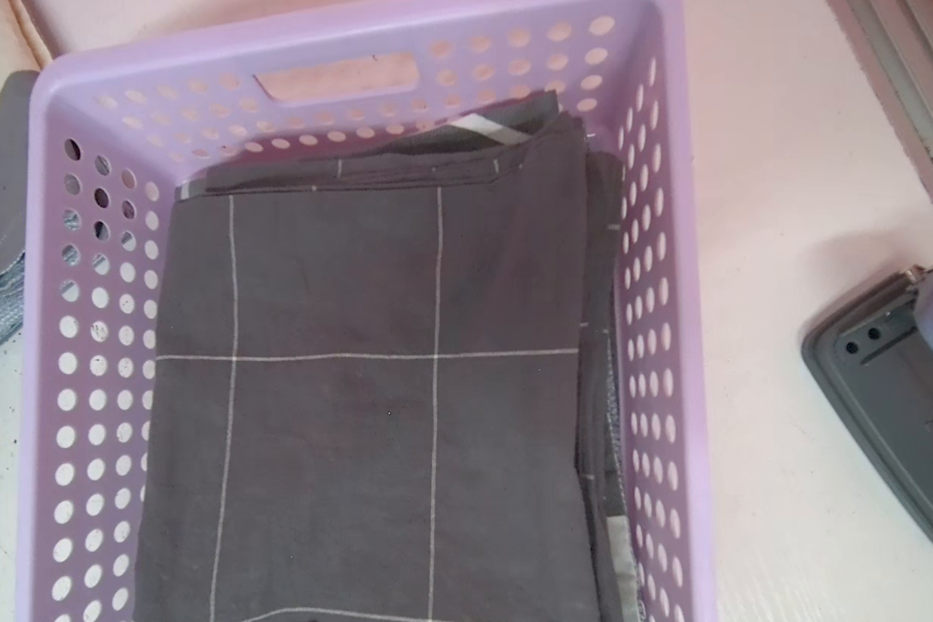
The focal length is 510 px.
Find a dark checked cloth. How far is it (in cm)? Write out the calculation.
Pixel: (371, 491)
Edges: (150, 473), (603, 466)
Span in the image = sqrt((603 - 150)^2 + (473 - 466)^2) = 453 px
Real span ≈ 21.1 cm
Depth = focal length * real span / span in the image = 510 * 21.1 / 453 = 23.8 cm
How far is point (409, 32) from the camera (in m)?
0.184
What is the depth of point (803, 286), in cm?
23.2
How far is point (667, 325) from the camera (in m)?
0.171
